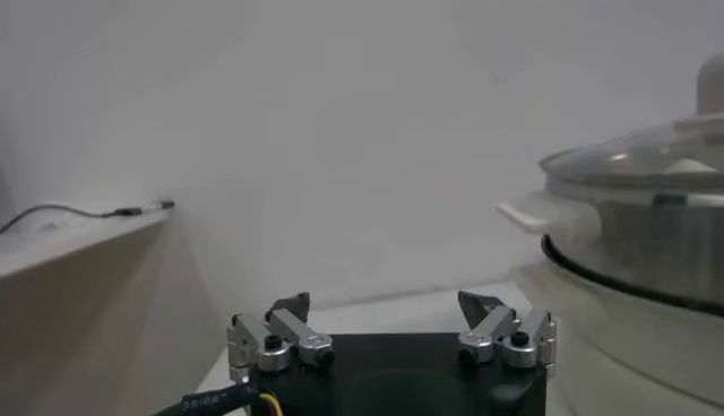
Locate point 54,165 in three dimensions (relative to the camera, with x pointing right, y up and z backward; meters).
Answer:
(-0.521, 0.077, -0.616)

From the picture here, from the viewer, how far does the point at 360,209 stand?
2.001 ft

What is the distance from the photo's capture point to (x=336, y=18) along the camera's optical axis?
0.559m

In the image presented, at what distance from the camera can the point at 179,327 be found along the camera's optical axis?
65.6 centimetres

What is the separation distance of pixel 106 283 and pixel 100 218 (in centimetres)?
16.7

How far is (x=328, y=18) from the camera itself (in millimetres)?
559

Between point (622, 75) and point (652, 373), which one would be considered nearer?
point (652, 373)

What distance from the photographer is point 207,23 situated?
56.7 cm

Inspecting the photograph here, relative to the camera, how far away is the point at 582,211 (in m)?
0.236

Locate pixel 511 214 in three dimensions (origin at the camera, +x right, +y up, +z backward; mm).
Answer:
(106, -2, -268)

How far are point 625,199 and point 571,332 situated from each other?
0.138m

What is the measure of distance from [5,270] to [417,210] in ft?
1.647

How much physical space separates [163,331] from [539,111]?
73.5 cm

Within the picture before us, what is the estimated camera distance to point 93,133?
605 mm

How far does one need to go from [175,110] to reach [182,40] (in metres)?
0.108

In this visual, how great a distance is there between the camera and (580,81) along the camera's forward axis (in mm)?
562

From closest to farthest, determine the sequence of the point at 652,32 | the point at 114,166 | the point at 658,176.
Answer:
1. the point at 658,176
2. the point at 652,32
3. the point at 114,166

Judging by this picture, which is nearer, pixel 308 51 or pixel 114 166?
pixel 308 51

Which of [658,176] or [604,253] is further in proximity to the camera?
[604,253]

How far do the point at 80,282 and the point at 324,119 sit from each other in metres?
0.517

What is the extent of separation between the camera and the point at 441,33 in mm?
557

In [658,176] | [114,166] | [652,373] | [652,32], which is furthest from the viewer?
[114,166]

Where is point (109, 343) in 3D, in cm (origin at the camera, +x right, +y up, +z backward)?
(-46.4, -23.8, -66.6)
